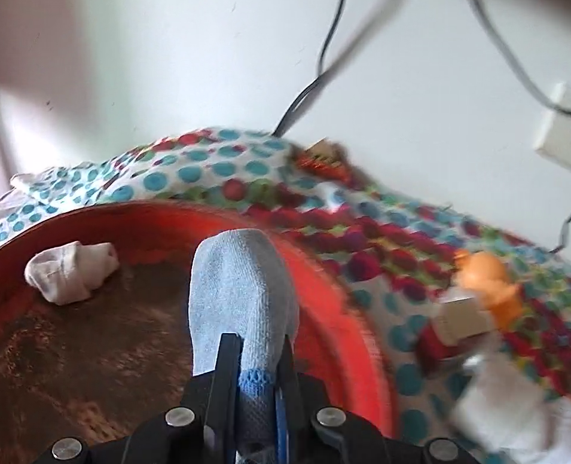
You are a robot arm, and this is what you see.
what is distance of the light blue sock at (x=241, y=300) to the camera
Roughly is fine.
The light blue sock at (x=241, y=300) sits about 12cm away.
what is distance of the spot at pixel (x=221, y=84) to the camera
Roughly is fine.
The spot at pixel (x=221, y=84) sits about 44cm away.
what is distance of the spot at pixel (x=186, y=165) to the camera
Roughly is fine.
The spot at pixel (x=186, y=165) sits about 37cm away.
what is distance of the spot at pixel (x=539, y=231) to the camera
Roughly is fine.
The spot at pixel (x=539, y=231) sits about 39cm away.
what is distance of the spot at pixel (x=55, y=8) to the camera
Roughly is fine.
The spot at pixel (x=55, y=8) sits about 43cm away.
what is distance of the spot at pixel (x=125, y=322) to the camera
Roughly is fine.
The spot at pixel (x=125, y=322) sits about 25cm away.
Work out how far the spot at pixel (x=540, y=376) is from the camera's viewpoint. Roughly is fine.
I'd estimate 26cm.
